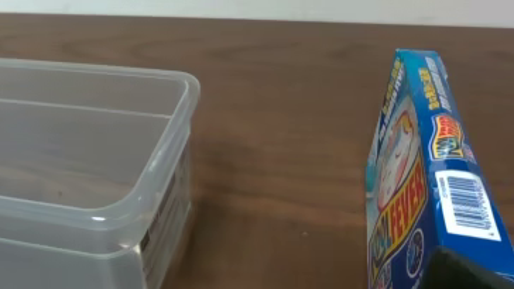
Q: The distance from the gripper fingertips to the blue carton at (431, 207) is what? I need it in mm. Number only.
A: 123
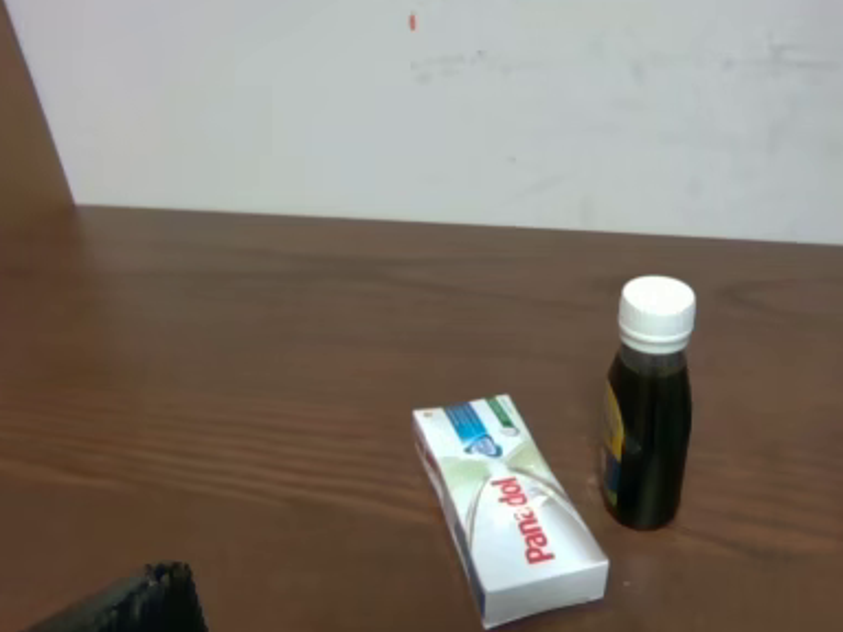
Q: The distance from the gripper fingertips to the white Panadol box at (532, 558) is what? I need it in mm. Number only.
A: 185
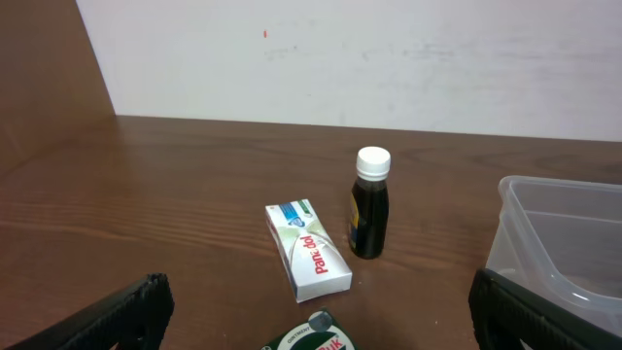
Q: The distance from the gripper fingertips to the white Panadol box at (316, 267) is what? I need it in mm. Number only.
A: 187
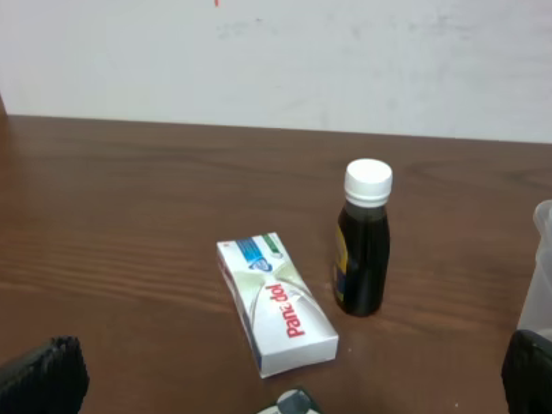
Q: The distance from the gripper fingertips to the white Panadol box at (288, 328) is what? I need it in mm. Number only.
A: 187
